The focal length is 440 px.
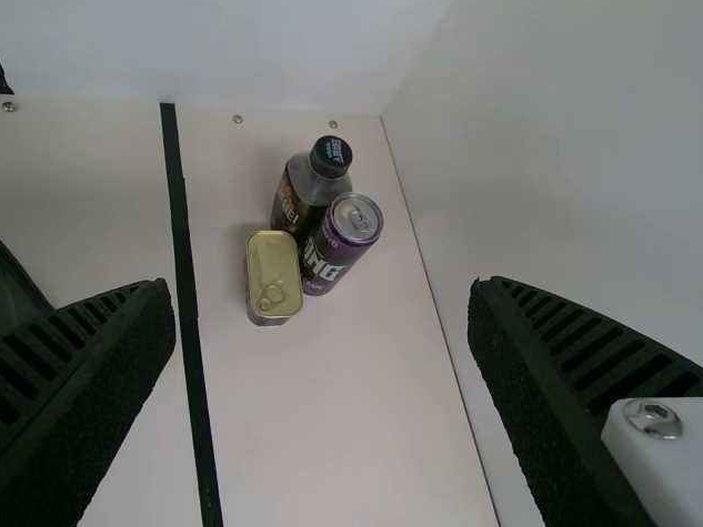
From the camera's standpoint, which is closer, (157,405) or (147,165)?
(157,405)

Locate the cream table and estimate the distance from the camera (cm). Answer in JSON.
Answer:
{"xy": [342, 442], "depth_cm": 47.6}

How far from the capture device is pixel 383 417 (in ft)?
1.651

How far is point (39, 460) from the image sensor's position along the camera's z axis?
0.208 ft

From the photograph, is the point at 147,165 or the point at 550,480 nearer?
the point at 550,480

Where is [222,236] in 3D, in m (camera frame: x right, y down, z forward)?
(-0.154, -0.032, 0.521)

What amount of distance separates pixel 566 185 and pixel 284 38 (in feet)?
1.183

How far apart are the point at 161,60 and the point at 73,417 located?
21.12 inches

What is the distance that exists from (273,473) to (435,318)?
0.905 feet

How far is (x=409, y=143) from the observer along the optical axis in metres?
0.626

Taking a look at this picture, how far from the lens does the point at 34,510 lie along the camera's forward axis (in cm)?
6.3

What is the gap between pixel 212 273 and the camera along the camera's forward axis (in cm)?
49.9

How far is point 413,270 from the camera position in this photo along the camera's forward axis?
60.0cm

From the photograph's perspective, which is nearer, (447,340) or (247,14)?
(247,14)

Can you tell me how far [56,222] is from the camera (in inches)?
18.15

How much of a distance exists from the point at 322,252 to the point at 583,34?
301 millimetres

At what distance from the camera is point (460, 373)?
55.6 cm

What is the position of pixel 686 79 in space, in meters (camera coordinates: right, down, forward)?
(0.235, -0.129, 0.301)
